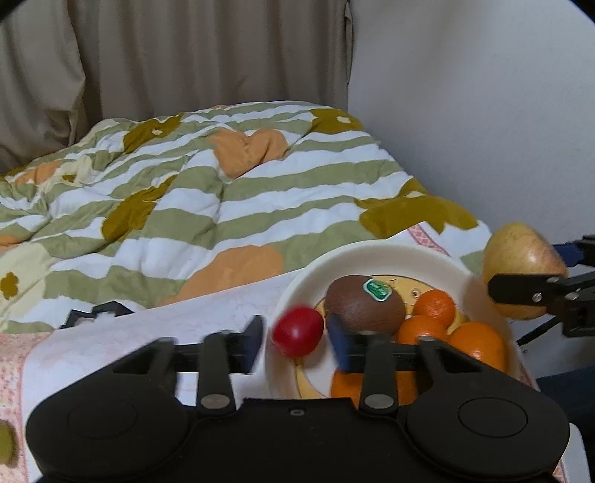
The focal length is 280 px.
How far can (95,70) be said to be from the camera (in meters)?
0.673

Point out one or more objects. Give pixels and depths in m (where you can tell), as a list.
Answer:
- small red fruit [298, 331]: 0.157 m
- brown kiwi [366, 309]: 0.178 m
- cream plate [375, 256]: 0.233 m
- striped quilt [208, 200]: 0.557 m
- green fruit [5, 442]

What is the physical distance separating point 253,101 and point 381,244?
3.819 ft

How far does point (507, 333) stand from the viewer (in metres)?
0.173

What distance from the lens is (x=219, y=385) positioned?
0.231 feet

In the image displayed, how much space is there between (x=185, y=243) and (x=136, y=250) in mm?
91

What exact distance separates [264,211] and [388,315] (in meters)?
0.442

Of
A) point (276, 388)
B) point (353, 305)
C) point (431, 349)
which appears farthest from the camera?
point (353, 305)

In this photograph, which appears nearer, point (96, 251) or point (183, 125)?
point (96, 251)

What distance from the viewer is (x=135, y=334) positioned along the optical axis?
0.207 meters

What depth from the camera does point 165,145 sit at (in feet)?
2.437

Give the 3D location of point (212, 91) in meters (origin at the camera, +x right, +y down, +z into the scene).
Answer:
(-0.366, -0.723, 0.995)

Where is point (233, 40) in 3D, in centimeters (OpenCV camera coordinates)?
(-25.9, -88.6, 84.3)

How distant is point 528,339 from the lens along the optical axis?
0.388 meters

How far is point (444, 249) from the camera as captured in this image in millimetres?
278

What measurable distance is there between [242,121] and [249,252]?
1.981 ft

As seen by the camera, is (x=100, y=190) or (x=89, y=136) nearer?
(x=100, y=190)

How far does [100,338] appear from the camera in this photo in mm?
201
